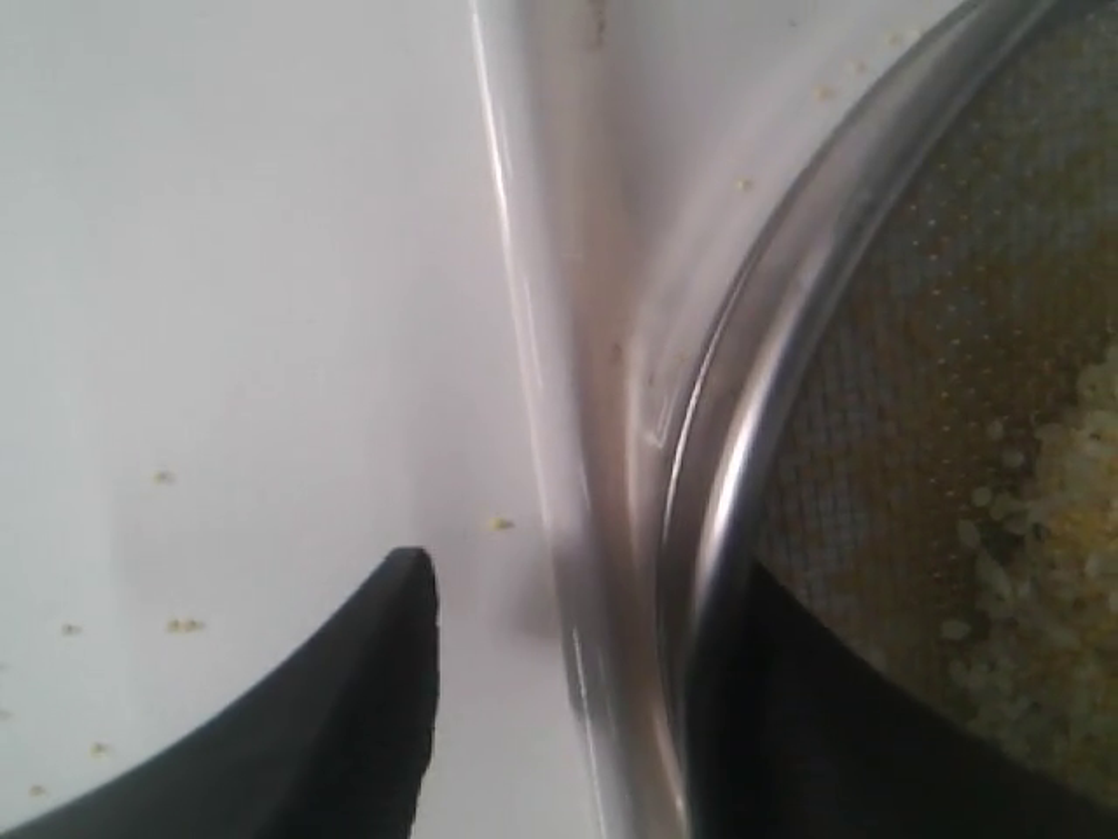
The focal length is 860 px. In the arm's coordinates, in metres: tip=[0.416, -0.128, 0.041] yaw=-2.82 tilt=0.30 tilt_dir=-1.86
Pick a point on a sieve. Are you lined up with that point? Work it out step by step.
Sieve: at (921, 301)
Spot straight below the gripper: (550, 572)
Gap right in the picture ≈ 0.053 m
Gap up in the picture ≈ 0.042 m
Picture right, in the arm's axes = (cos(yaw), sin(yaw)) = (cos(-2.82), sin(-2.82)) = (-0.949, -0.316)
Picture up, in the arm's axes = (-sin(yaw), cos(yaw)) = (0.316, -0.949)
Move = gap right × picture right + gap up × picture up = 0.053 × (-0.949, -0.316) + 0.042 × (0.316, -0.949) = (-0.037, -0.057) m
Goal = tip + move = (0.416, -0.128) + (-0.037, -0.057) = (0.379, -0.185) m
Length of the move = √((-0.037)² + (-0.057)²) = 0.068 m
Lined up (within 0.02 m)? 0.068 ≥ 0.02, so no
